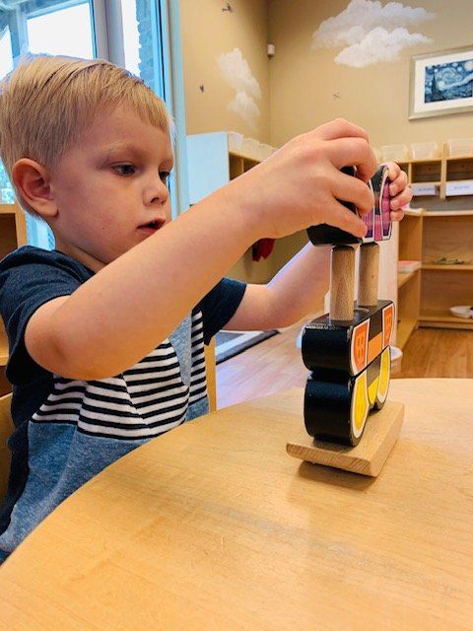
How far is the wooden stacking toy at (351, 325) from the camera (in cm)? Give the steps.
Edges: (380, 166), (347, 472)
Actual size ≈ 26.6 cm
Apparent size = √((380 − 347)² + (472 − 166)²) = 308 px
Focal length ≈ 490 px
Distance from the camera = focal length × actual size ÷ apparent size = 490 × 26.6 ÷ 308 = 42.3 cm
